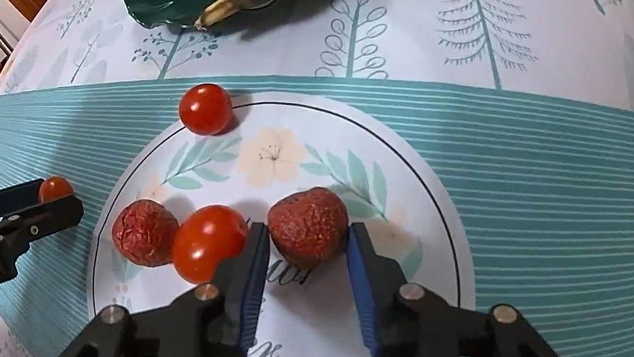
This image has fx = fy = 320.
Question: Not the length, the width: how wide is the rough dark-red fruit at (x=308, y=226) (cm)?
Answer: 3.0 cm

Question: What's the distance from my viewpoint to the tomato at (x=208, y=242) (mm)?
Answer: 116 mm

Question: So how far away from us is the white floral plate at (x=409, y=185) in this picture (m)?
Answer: 0.133 m

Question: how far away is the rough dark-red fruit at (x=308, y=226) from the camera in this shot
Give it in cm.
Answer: 10.8 cm

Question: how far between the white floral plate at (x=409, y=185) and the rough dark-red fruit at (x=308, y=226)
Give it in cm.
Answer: 5.2 cm

